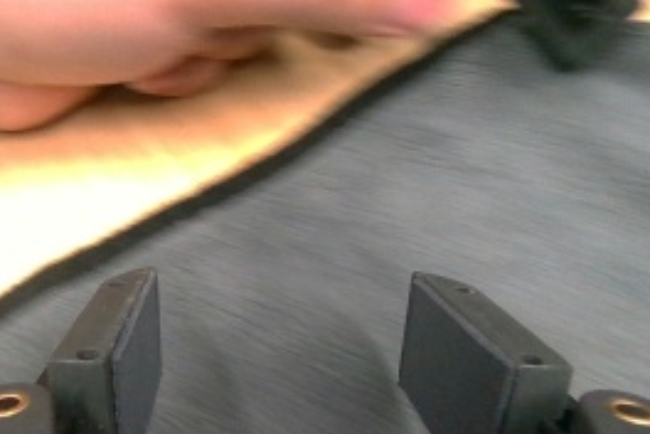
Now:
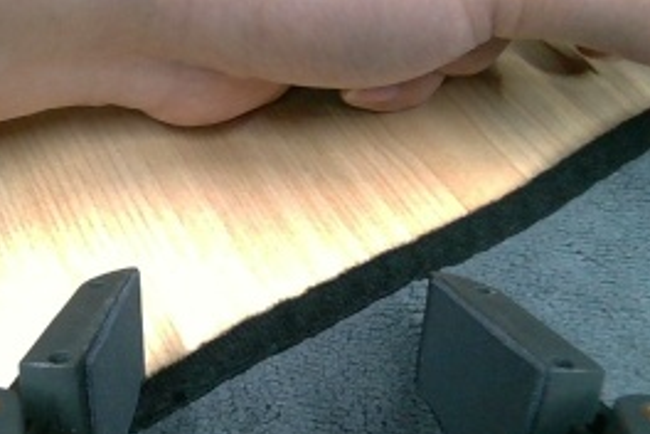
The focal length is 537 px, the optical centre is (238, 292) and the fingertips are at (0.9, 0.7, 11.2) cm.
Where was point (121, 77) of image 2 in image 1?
out of view
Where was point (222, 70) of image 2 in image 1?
[11, 80]
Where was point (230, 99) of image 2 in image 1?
[40, 103]
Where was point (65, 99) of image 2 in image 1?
out of view
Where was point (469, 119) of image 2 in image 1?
[252, 92]
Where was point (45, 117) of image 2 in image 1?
out of view
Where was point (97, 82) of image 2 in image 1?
out of view
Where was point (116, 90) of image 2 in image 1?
out of view
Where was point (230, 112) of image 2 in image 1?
[44, 113]
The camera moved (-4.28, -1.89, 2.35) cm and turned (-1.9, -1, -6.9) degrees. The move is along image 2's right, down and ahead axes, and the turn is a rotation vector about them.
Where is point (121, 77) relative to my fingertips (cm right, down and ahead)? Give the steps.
Match in image 1: out of view, so can't triangulate
Depth ≈ 11.9 cm
Right of the camera = (x - centre x) · depth / focal length = (121 - 238) · 11.9 / 537 = -2.6 cm
Down from the camera = (y - centre y) · depth / focal length = (77 - 292) · 11.9 / 537 = -4.8 cm
From the fingertips = (right, down, depth) - fingertips = (-2.6, -4.8, 11.9) - (0.9, 0.7, 11.2) = (-3.5, -5.5, 0.7) cm
Is that point where the fingertips would close? no
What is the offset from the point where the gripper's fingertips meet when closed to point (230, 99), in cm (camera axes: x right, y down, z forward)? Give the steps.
Match in image 1: (40, 103)
Lens distortion: small
Without the rotation = (40, 103) rotated by (1.9, 1, 6.9) degrees = (73, 62)
Disparity in x = 73 - 230 = -157 px
Pixels from centre = 73 - 238 = -165 px
Depth = (focal length · move right - pixels from centre · move ahead) / disparity = (537 · (-4.28) - (-165) · 2.35) / (-157) = (-2298.36 - (-387.75)) / (-157) = -1910.61 / (-157) = 12.2 cm
Right of the camera = (x - centre x) · depth / focal length = (230 - 238) · 12.2 / 537 = -0.2 cm
Down from the camera = (y - centre y) · depth / focal length = (99 - 292) · 12.2 / 537 = -4.4 cm
From the fingertips = (right, down, depth) - fingertips = (-0.2, -4.4, 12.2) - (0.9, 0.7, 11.2) = (-1.1, -5.1, 1.0) cm
Is that point where the fingertips would close? no
